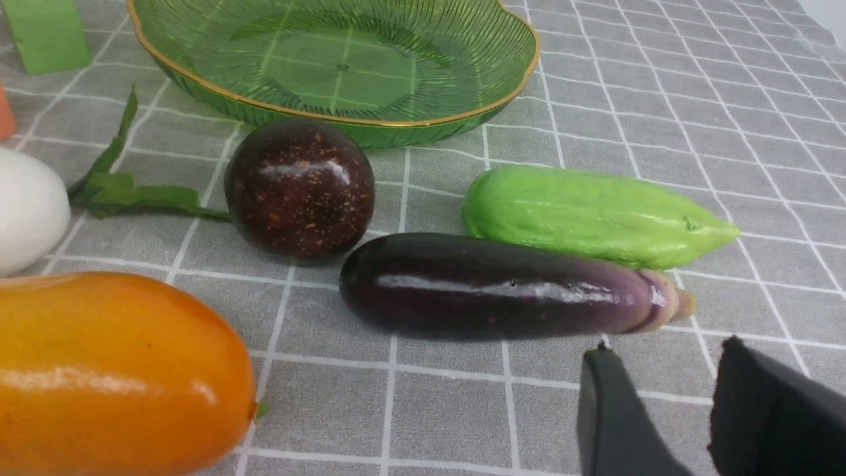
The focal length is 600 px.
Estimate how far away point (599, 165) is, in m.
0.38
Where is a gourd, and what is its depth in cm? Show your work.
Position in the image: (588, 215)
Edges: (468, 190), (731, 242)
Size in the image = sqrt((731 - 468)**2 + (242 - 190)**2) = 268 px
True size ~ 13.2 cm
Depth = focal length * true size / size in the image = 600 * 13.2 / 268 = 29.6 cm
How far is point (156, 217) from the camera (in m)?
0.28
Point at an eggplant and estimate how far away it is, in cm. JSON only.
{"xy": [489, 287], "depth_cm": 24.0}
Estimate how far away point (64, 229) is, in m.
0.25
